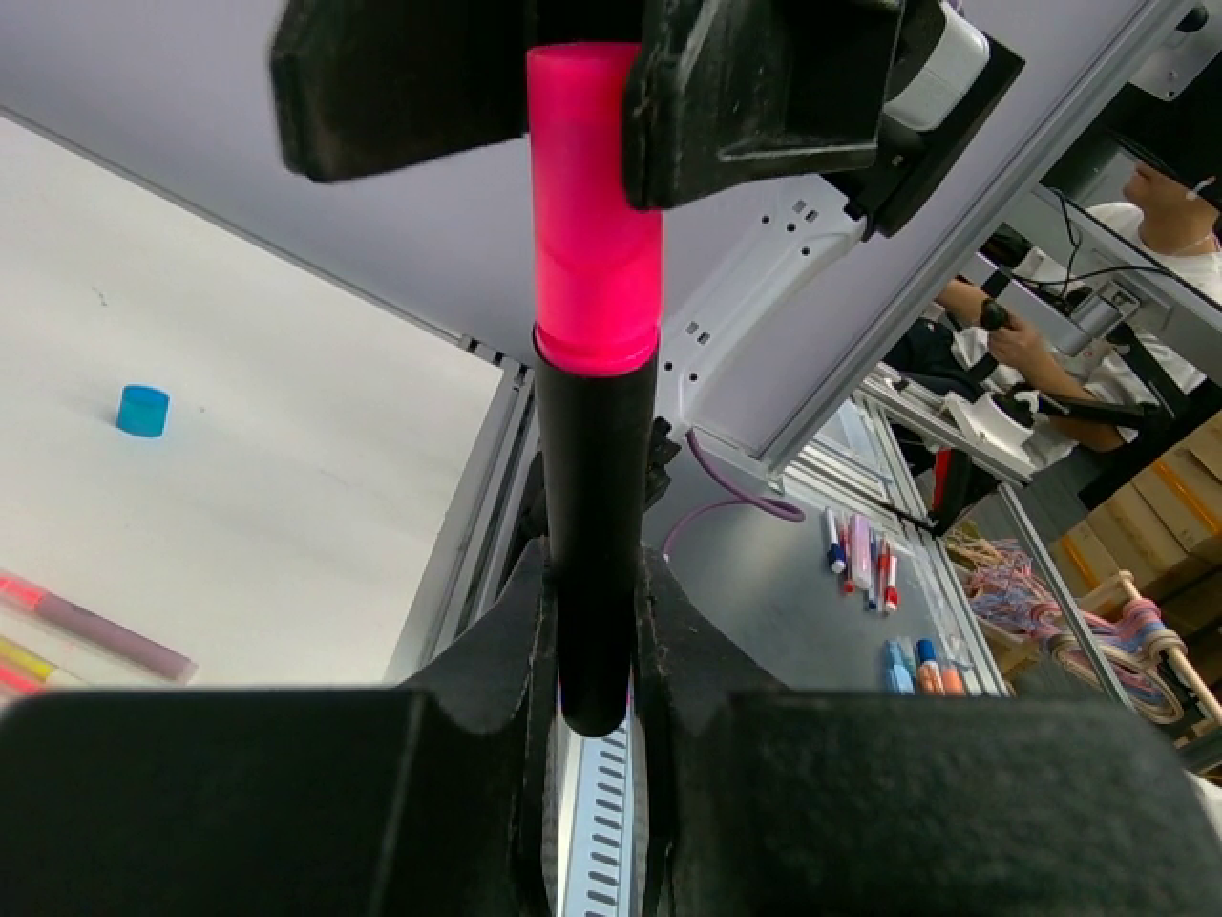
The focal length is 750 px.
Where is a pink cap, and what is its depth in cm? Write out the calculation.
Pixel: (596, 247)
Edge pixels: (590, 44), (603, 376)
Apparent size = sqrt((603 - 590)^2 + (376 - 44)^2) = 332 px
Real size ≈ 3.5 cm
Depth = focal length * real size / apparent size = 750 * 3.5 / 332 = 7.9 cm
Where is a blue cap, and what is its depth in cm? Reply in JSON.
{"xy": [142, 405], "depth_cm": 46.6}
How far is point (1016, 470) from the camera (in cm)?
135.9
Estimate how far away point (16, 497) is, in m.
0.407
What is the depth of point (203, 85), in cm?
71.4
